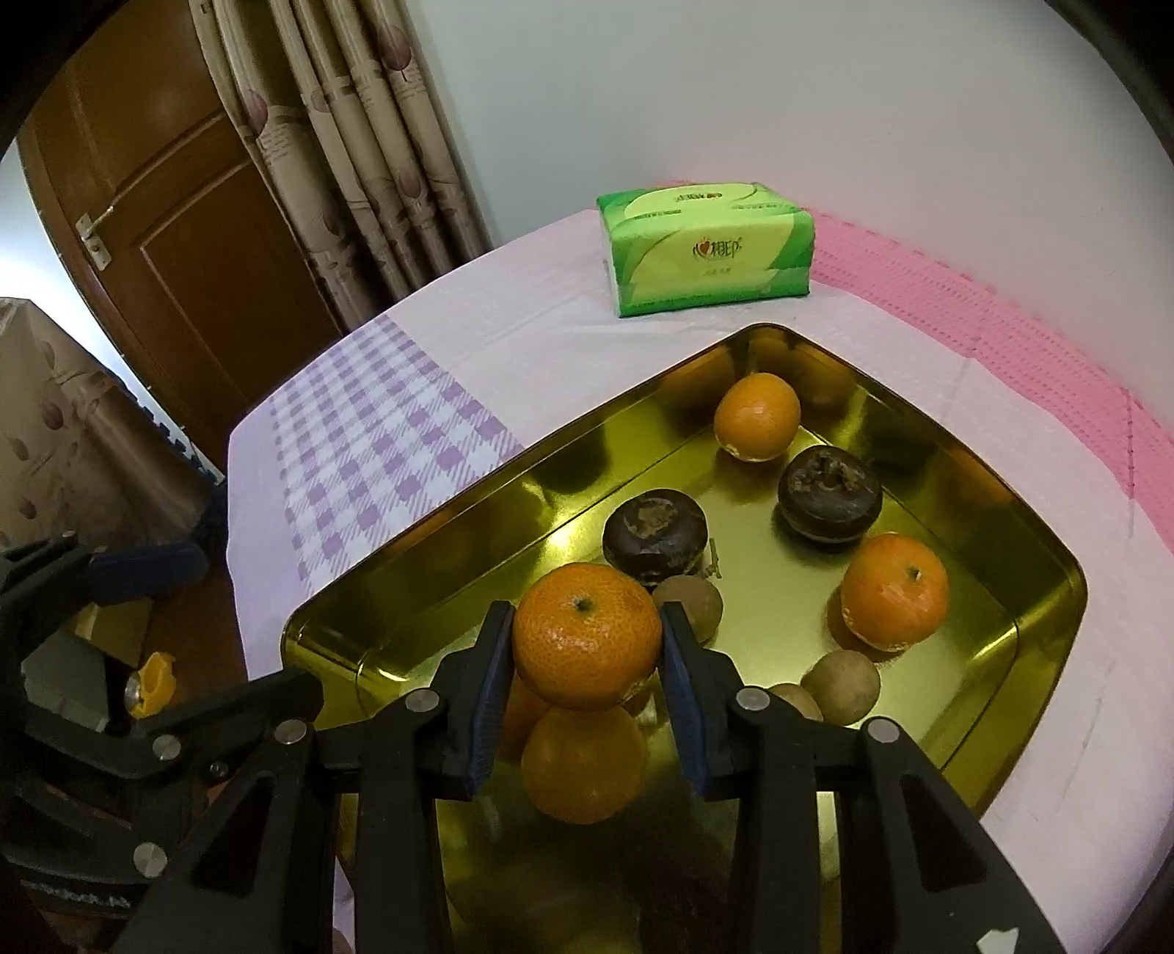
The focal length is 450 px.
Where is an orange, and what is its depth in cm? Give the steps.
Location: (585, 624)
Endpoints: (513, 636), (660, 636)
Size in the image = 660 - 513 = 147 px
Actual size ~ 3.5 cm
Distance from the camera = focal length * actual size / size in the image = 450 * 3.5 / 147 = 10.7 cm
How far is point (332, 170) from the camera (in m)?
0.67
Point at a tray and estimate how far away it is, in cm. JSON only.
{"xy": [532, 882], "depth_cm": 11.1}
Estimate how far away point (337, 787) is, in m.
0.06
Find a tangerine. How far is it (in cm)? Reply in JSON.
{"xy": [585, 763], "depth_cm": 10.7}
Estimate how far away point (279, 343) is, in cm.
93.3
